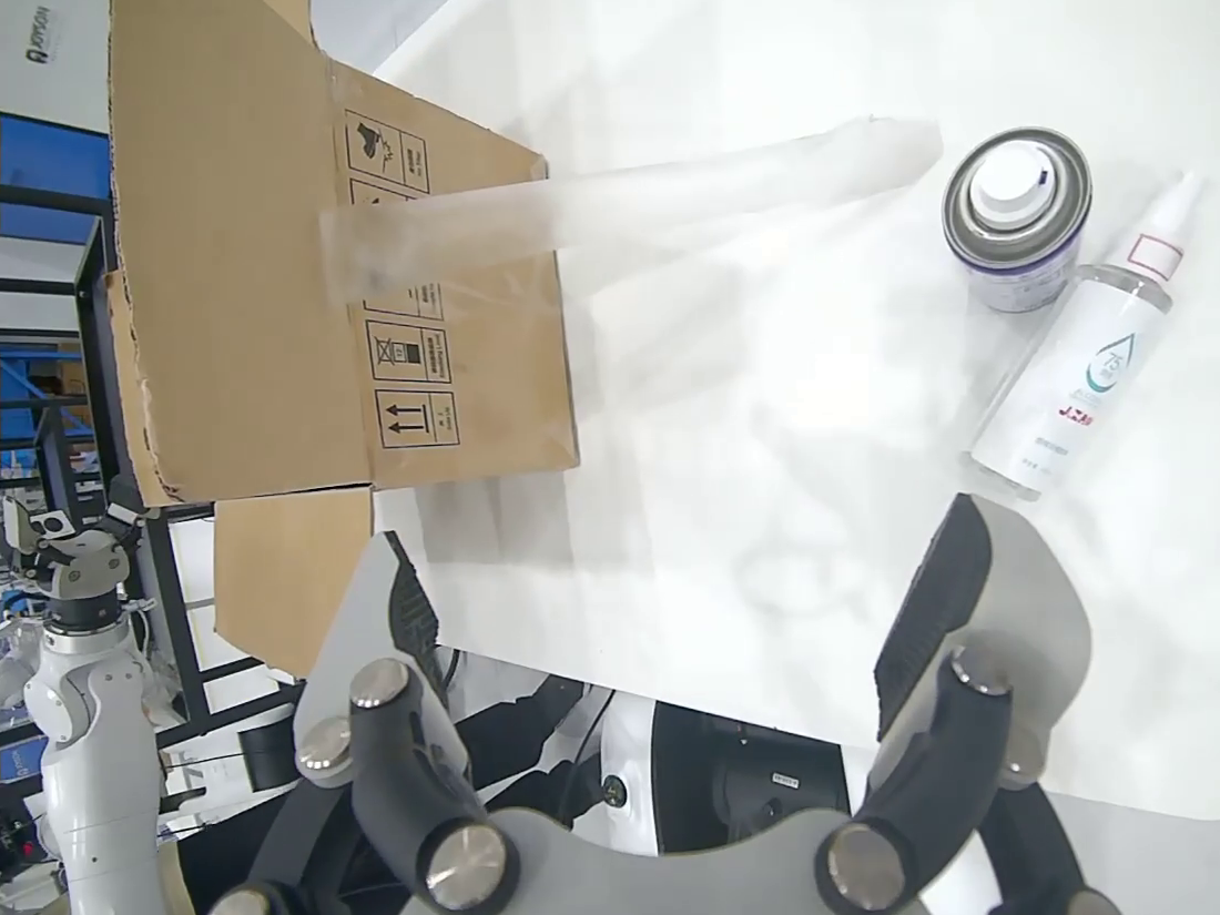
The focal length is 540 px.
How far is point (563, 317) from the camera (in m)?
0.416
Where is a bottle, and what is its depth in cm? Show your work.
Location: (1105, 329)
Endpoints: (1006, 481), (1199, 177)
Size in the image = √((1199 − 1006)² + (481 − 177)²) = 360 px
Real size ≈ 15.1 cm
Distance = focal length × real size / size in the image = 540 × 15.1 / 360 = 22.6 cm
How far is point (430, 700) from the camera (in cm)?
8.0
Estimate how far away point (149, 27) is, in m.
0.159
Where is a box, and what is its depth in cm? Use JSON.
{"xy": [252, 386], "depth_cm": 20.5}
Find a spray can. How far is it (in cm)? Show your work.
Location: (1016, 203)
Endpoints: (943, 198), (1081, 235)
Size in the image = √((1081 − 943)² + (235 − 198)²) = 143 px
Real size ≈ 4.5 cm
Distance = focal length × real size / size in the image = 540 × 4.5 / 143 = 17.0 cm
